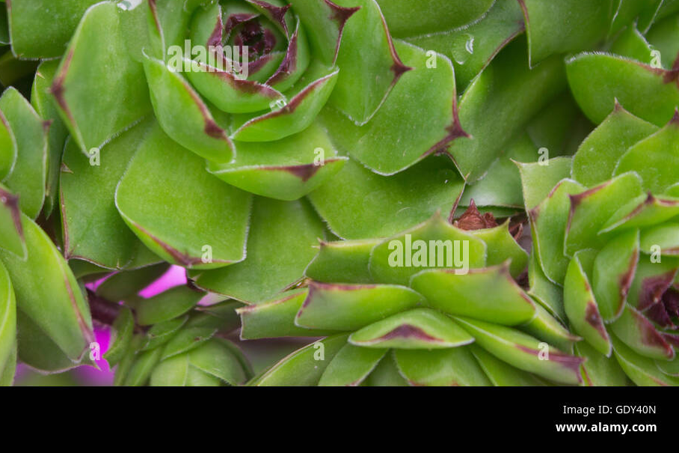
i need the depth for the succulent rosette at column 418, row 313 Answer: 23 centimeters.
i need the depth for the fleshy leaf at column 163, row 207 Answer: 24 centimeters.
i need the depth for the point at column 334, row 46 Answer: 24 centimeters.
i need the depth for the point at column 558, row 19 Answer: 24 centimeters.
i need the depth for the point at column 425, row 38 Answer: 25 centimeters.
